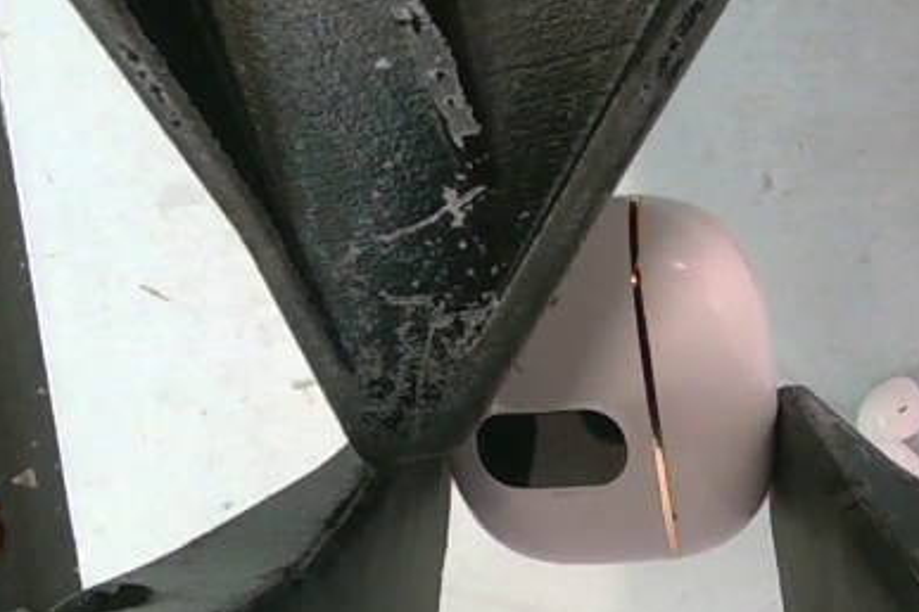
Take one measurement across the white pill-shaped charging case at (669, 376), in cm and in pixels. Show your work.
True span ≈ 4.8 cm
Endpoints: (556, 560), (744, 257)
Span in pixels = √((744 − 556)² + (560 − 257)²) = 357 px
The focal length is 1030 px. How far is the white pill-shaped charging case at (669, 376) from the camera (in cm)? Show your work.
Distance = focal length × true span / span in pixels = 1030 × 4.8 / 357 = 13.8 cm
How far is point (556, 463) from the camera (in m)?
0.131
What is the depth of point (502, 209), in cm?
8.8
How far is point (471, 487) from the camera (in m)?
0.132
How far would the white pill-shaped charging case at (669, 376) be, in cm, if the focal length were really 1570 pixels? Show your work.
Distance = focal length × true span / span in pixels = 1570 × 4.8 / 357 = 21.1 cm
